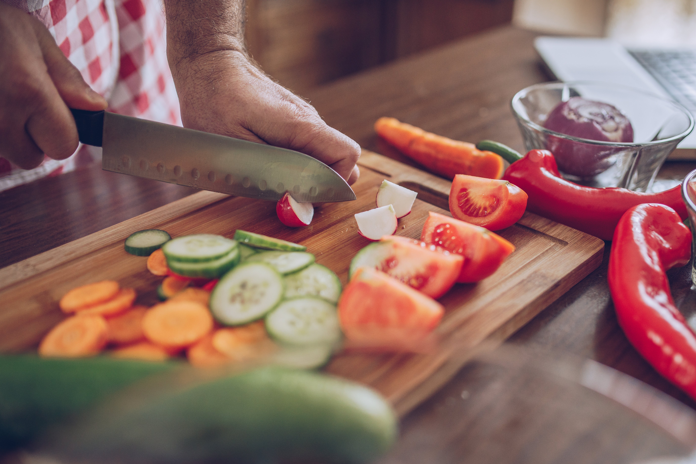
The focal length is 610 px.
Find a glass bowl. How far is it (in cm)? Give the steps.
Location: (600, 154)
Opposite edges: (515, 118), (678, 144)
Size in pixels = √((678 − 515)² + (144 − 118)²) = 165 px
Actual size ≈ 13.1 cm
Distance from the camera = focal length × actual size ÷ size in pixels = 610 × 13.1 ÷ 165 = 48.4 cm
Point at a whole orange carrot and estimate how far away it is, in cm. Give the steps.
Location: (438, 150)
Opposite edges: (374, 127), (501, 173)
Size in pixels = √((501 − 374)² + (173 − 127)²) = 135 px
Actual size ≈ 11.3 cm
Distance from the camera = focal length × actual size ÷ size in pixels = 610 × 11.3 ÷ 135 = 51.1 cm
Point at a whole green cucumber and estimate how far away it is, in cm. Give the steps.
Location: (250, 422)
Opposite edges: (66, 434), (392, 415)
Size in pixels = √((392 − 66)² + (434 − 415)²) = 327 px
Actual size ≈ 13.0 cm
Distance from the camera = focal length × actual size ÷ size in pixels = 610 × 13.0 ÷ 327 = 24.3 cm
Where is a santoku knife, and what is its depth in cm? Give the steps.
Location: (208, 159)
Opposite edges: (79, 132), (352, 191)
Size in pixels = √((352 − 79)² + (191 − 132)²) = 279 px
Actual size ≈ 18.5 cm
Distance from the camera = focal length × actual size ÷ size in pixels = 610 × 18.5 ÷ 279 = 40.4 cm
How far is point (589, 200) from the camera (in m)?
0.418
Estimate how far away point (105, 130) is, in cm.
38.4
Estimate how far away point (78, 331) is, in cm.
30.9
